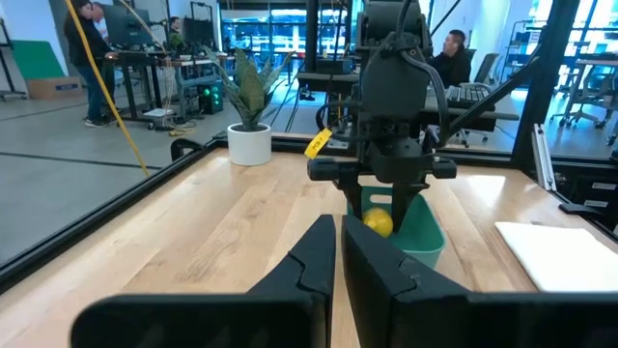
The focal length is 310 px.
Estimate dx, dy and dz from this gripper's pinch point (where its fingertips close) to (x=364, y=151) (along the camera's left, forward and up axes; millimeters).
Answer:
(-51, 249, 48)

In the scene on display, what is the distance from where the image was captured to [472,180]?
62.7cm

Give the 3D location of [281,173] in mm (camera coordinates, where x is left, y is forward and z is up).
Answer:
(61, 640, 7)

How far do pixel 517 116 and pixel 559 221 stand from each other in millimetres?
556

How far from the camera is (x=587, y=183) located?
680 millimetres

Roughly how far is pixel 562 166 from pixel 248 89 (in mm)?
698

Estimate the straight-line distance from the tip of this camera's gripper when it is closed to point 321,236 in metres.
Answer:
0.024

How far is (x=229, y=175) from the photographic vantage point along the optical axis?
621mm

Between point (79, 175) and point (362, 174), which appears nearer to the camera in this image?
point (362, 174)

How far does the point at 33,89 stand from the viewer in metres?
4.878

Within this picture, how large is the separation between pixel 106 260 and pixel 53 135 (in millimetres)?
4359

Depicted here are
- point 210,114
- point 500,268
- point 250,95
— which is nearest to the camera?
point 500,268

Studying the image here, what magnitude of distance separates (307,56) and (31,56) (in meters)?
5.689

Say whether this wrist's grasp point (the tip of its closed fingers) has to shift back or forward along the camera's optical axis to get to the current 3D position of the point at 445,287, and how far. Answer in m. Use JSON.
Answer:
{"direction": "back", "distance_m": 0.051}

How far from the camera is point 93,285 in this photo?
0.329 m

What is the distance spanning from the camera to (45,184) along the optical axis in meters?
2.456

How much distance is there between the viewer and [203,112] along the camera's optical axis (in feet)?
15.236

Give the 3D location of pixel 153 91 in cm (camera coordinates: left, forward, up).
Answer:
(222.2, 435.4, 119.8)

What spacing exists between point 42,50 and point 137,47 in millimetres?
2483

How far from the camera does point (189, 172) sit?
62.5 cm

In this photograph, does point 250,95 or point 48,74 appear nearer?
point 250,95

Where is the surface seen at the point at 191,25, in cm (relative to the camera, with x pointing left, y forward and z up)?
(153.8, 398.2, 193.9)

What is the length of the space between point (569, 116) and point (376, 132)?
5.167 metres

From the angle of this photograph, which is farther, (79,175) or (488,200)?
(79,175)

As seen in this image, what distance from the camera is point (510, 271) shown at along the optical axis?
368mm

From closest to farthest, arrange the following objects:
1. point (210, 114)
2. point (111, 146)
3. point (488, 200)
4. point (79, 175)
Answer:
point (488, 200), point (79, 175), point (111, 146), point (210, 114)

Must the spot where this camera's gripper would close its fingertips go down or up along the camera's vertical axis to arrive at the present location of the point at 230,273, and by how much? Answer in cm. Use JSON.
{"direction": "down", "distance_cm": 9.1}
